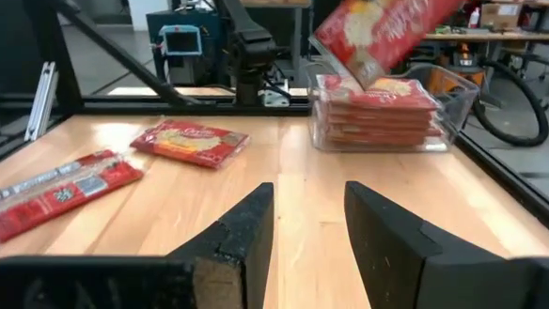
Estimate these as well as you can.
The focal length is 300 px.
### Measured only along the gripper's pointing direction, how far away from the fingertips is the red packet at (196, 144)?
approx. 35 centimeters

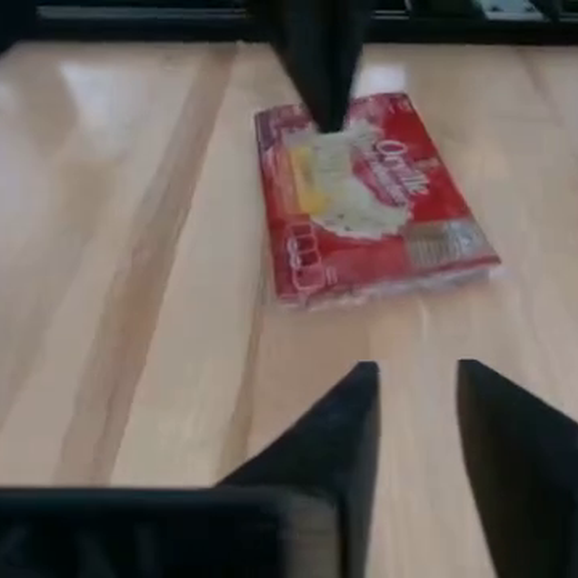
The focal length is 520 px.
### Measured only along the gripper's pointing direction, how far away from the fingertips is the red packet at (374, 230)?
approx. 15 centimeters

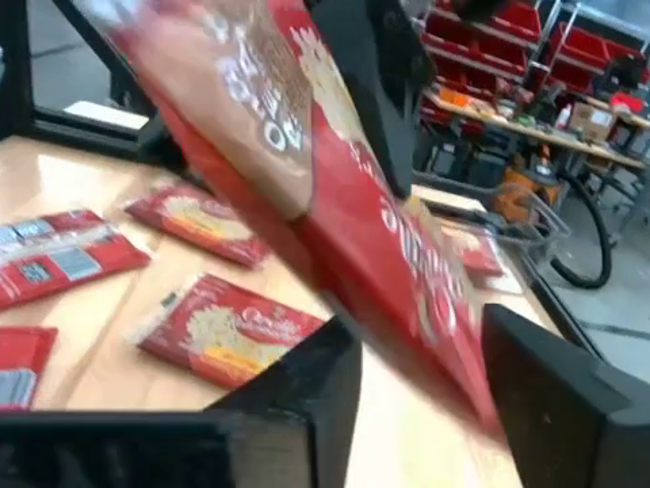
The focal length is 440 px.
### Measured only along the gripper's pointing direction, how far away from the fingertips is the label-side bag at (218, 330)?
approx. 22 centimeters

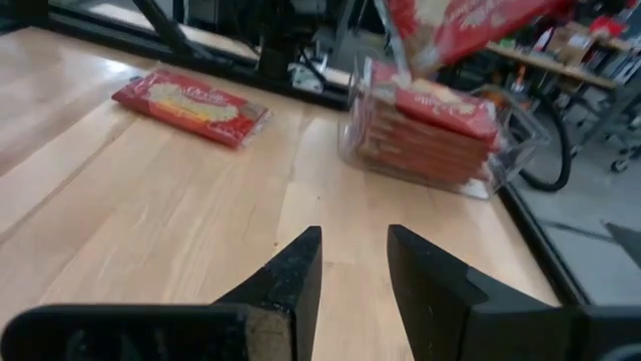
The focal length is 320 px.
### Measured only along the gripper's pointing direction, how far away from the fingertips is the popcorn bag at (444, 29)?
approx. 22 centimeters

